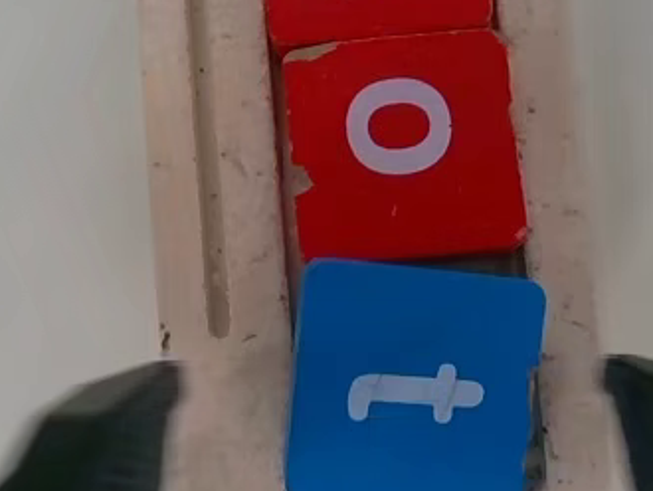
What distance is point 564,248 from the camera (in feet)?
0.35

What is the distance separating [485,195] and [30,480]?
6.5 centimetres

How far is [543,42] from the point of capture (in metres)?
0.11

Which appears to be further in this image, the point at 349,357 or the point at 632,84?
the point at 632,84

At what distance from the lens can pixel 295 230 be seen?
0.11 meters

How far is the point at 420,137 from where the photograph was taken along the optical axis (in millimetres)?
105

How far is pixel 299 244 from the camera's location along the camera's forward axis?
4.08 inches

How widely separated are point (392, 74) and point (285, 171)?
20 millimetres

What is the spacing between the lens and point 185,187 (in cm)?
11.1

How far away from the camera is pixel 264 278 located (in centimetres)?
10.9

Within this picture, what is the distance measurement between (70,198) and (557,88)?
0.262 feet

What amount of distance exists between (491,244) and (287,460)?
0.125ft

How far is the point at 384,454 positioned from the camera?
0.307 ft

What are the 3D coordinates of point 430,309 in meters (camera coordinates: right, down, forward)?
(0.013, 0.008, 0.096)

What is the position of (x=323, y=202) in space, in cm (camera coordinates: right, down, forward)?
(0.0, -0.5, 10.4)

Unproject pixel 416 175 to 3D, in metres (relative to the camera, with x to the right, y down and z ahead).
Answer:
(0.012, -0.009, 0.104)

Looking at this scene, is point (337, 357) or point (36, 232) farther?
point (36, 232)

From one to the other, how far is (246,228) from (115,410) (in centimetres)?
3.9

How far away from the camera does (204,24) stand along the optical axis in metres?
0.12
